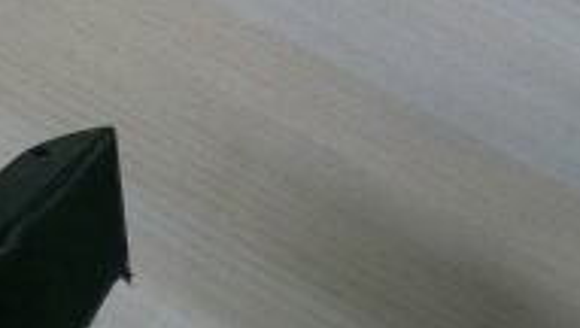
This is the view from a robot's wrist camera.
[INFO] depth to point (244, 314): 14 centimetres
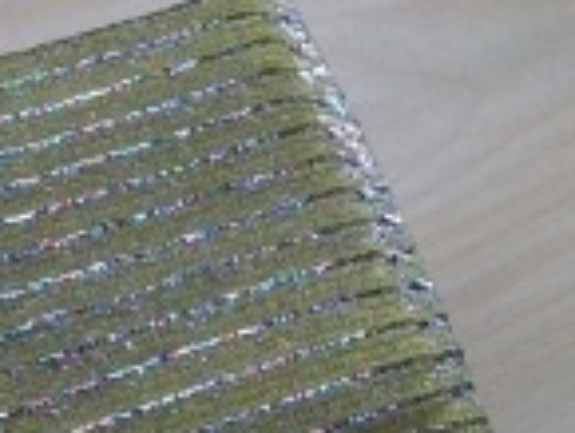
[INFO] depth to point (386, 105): 18 centimetres
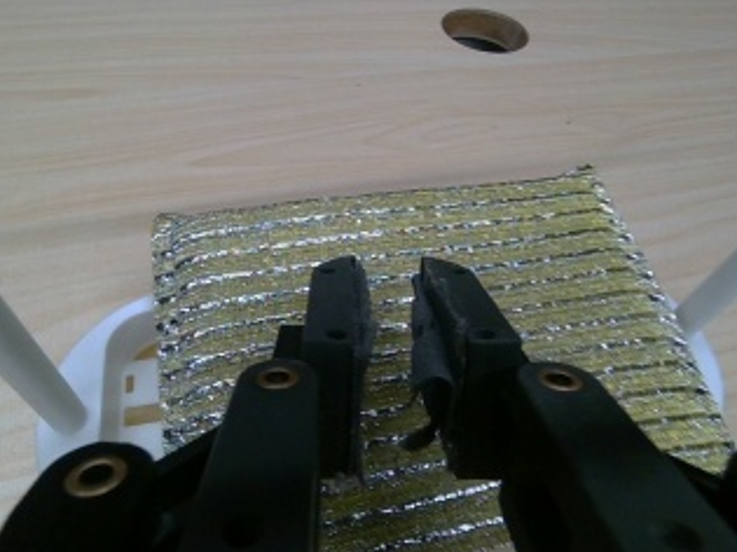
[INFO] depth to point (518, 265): 13 centimetres
